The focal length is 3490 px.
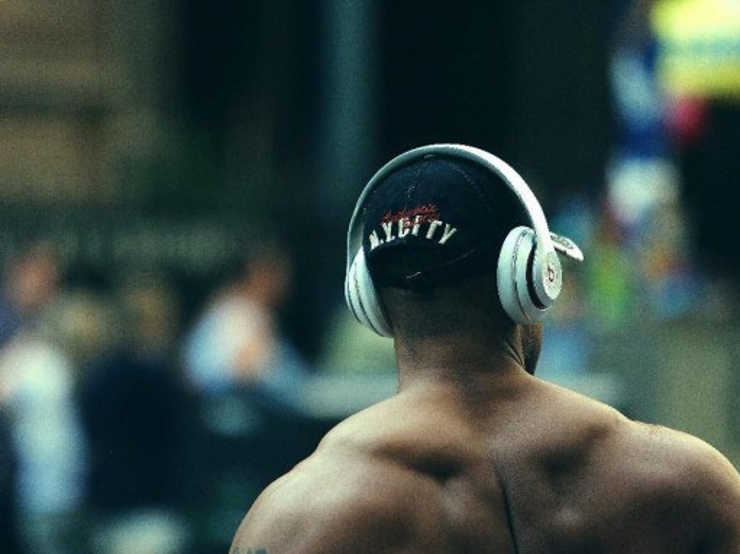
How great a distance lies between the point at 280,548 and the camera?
525 cm

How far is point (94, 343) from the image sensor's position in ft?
60.9

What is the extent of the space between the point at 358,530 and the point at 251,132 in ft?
110

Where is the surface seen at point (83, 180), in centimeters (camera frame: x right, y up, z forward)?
(-298, 101, 3623)

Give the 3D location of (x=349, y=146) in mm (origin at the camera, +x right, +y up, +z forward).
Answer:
(-144, 925, 24798)

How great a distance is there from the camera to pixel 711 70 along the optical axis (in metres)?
20.5

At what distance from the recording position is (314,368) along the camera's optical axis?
22.4 m

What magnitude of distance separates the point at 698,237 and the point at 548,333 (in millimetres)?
10952

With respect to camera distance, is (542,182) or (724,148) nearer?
(724,148)

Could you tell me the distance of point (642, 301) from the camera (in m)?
18.3

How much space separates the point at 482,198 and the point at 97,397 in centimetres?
1207

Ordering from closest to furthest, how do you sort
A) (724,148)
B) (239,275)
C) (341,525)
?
(341,525)
(239,275)
(724,148)

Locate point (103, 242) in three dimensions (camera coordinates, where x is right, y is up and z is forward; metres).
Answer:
(-1.68, 0.22, 22.00)

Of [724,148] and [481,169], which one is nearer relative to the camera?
[481,169]

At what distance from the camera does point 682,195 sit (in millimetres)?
29692

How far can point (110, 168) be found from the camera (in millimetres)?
36374

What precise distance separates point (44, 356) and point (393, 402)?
39.4ft

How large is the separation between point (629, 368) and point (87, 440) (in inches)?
110

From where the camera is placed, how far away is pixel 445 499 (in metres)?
5.36

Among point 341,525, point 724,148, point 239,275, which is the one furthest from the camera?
point 724,148

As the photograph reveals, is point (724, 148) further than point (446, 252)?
Yes

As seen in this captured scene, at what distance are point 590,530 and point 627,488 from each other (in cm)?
9

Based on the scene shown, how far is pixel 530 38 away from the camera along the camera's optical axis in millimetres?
37714
